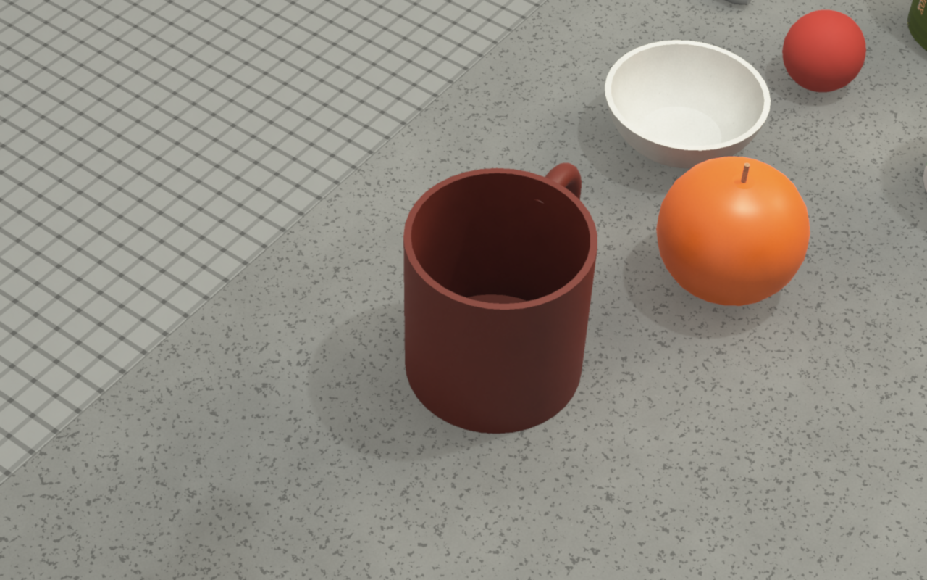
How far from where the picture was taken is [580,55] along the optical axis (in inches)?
32.80

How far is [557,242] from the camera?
2.197ft

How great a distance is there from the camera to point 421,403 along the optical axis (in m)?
0.68

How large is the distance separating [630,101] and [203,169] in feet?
3.38

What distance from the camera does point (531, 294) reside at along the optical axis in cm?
70.6

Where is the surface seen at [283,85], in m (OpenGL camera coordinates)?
(-0.216, 0.246, -1.846)

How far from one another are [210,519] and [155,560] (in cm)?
2.8

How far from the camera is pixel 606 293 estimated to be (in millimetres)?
720

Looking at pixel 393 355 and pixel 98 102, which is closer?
pixel 393 355

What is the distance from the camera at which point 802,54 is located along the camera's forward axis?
2.597 feet

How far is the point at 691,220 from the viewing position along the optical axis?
26.72 inches

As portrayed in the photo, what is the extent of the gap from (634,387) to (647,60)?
19.6 cm

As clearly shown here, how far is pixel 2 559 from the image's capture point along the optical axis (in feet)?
2.03

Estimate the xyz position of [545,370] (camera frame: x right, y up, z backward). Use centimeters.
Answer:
(3.4, -3.3, -64.0)

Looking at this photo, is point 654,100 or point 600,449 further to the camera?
point 654,100

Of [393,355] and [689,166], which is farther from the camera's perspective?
[689,166]

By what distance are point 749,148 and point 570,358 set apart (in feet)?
0.65
